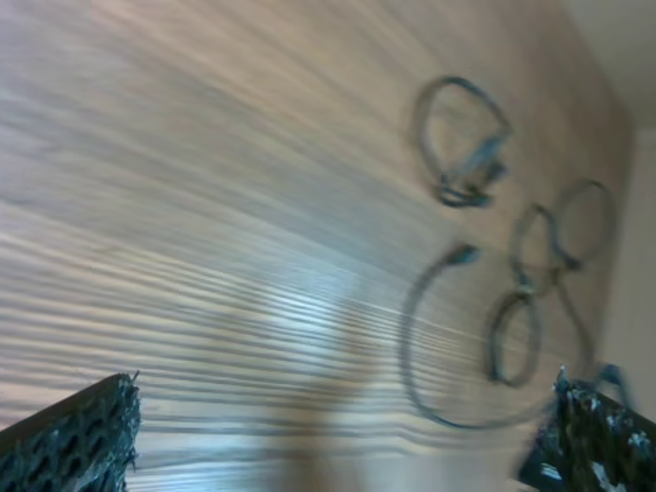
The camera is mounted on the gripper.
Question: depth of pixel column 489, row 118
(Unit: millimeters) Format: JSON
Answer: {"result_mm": 533}

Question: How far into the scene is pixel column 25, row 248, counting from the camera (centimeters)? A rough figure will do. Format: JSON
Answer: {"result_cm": 26}

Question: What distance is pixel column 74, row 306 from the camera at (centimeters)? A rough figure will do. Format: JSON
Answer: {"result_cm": 27}

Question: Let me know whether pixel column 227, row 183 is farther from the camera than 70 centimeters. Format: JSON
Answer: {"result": false}

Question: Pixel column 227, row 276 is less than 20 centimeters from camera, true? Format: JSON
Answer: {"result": false}

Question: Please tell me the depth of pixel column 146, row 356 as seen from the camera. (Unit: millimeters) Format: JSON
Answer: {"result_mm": 300}

